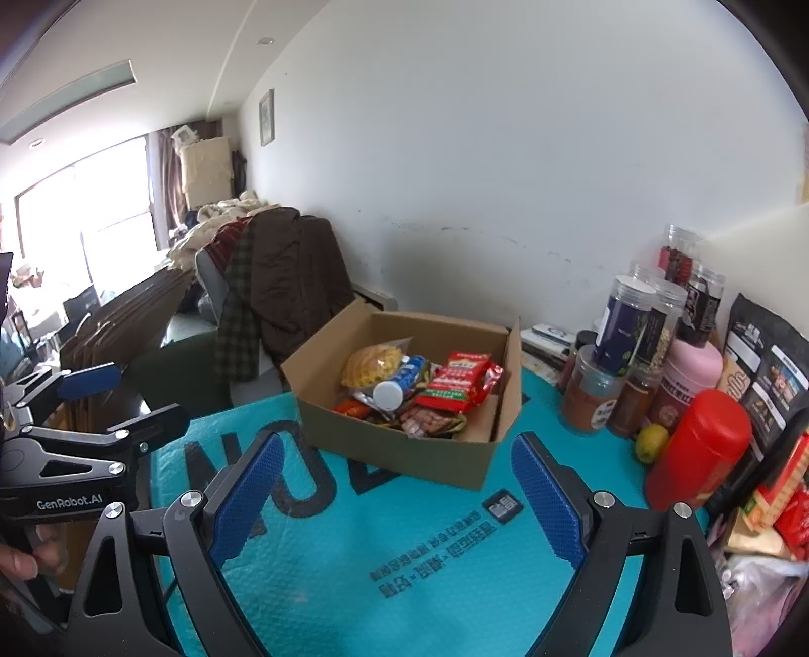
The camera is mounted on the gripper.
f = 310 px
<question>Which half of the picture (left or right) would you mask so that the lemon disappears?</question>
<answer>right</answer>
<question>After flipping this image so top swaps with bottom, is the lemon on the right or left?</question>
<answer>right</answer>
